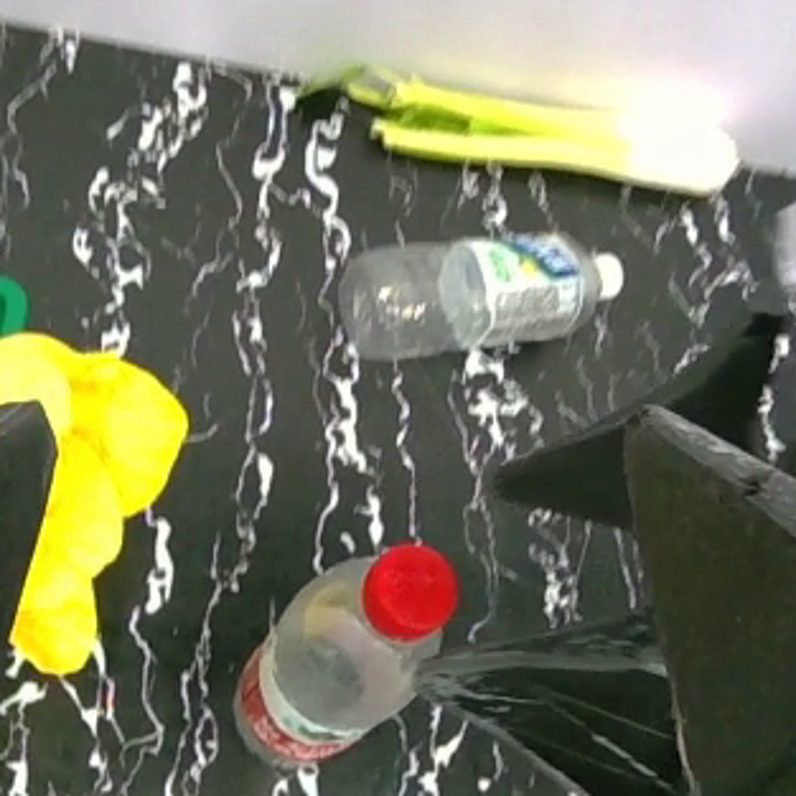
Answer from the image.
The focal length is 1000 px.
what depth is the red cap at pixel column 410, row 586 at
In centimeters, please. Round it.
around 35 centimeters

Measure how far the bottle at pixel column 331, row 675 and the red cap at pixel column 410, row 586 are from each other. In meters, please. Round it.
around 0.07 meters

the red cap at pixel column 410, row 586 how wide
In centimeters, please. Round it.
around 3 centimeters

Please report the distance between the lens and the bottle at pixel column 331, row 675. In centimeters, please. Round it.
around 39 centimeters

